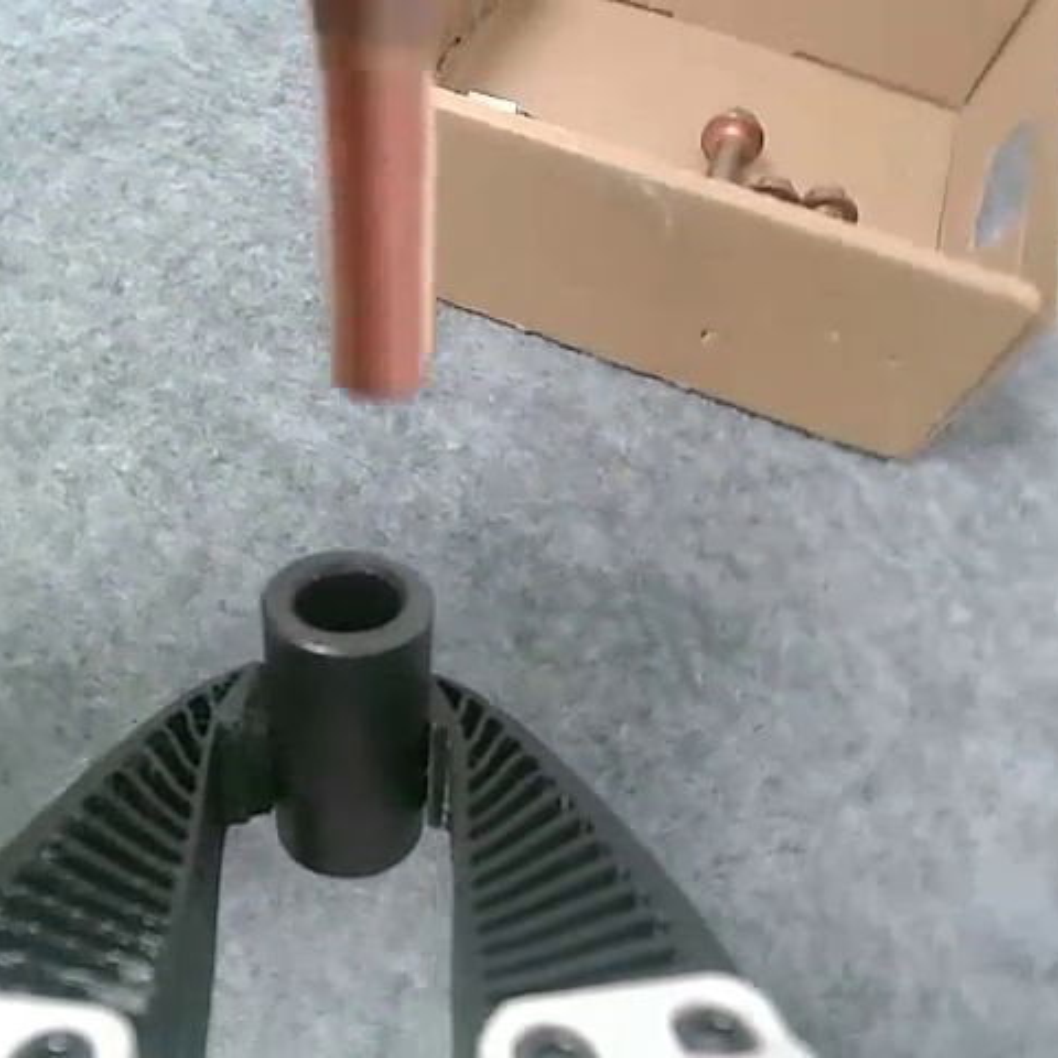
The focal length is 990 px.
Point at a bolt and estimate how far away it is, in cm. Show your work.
Pixel: (732, 137)
Edge pixels: (706, 123), (751, 163)
Span in the image = sqrt((751 - 706)^2 + (163 - 123)^2) = 60 px
Physical span: about 2.1 cm
Depth = focal length * physical span / span in the image = 990 * 2.1 / 60 = 34.6 cm
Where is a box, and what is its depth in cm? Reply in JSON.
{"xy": [587, 230], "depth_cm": 26.8}
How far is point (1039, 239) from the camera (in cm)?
26.6
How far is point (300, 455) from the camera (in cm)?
27.8
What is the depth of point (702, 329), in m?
0.280
